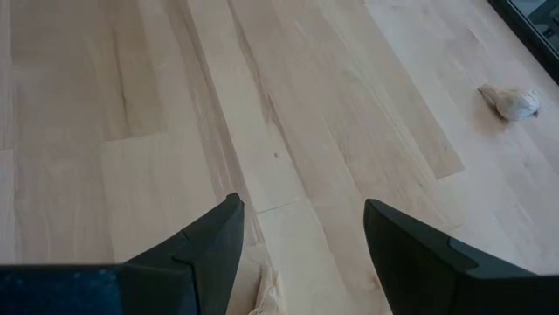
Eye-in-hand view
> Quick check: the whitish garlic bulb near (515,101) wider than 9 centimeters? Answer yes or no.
no
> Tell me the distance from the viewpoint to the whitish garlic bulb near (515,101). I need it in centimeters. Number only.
34
